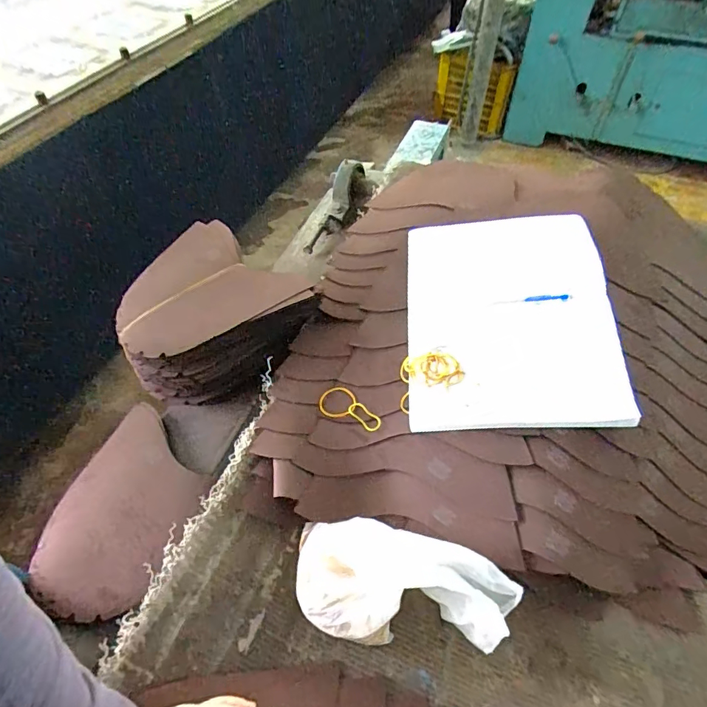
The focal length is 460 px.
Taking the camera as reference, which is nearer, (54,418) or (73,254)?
(73,254)

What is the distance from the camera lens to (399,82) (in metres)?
2.20

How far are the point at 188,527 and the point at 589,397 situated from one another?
1.556 feet

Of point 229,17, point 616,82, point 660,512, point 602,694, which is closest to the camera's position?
point 602,694

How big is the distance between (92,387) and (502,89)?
216.1 centimetres

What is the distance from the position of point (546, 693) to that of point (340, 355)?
0.44 m

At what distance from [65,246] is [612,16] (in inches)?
86.36

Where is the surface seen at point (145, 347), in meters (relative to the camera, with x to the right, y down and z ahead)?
(-0.269, -0.007, 0.589)

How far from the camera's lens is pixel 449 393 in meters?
0.56

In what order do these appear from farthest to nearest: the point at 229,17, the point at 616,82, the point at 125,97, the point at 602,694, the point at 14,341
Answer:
the point at 616,82, the point at 229,17, the point at 14,341, the point at 125,97, the point at 602,694

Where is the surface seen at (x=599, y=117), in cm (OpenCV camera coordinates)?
(116.0, -111.4, 214.9)

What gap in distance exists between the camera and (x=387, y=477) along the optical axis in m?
0.55

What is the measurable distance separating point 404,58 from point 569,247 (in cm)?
205.1

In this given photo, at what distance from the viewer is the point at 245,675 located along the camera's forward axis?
1.503ft

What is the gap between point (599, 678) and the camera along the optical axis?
453 millimetres

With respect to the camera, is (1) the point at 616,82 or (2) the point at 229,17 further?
(1) the point at 616,82

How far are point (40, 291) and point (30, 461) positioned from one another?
55.8 centimetres

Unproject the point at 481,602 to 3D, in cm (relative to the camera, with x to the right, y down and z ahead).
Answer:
(12.5, 24.3, 44.3)

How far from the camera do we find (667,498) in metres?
0.52

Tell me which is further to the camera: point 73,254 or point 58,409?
point 58,409

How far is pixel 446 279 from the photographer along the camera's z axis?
64.6 centimetres

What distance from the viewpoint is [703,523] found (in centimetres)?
51.2

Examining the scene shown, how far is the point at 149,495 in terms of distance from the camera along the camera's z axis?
59.4 cm
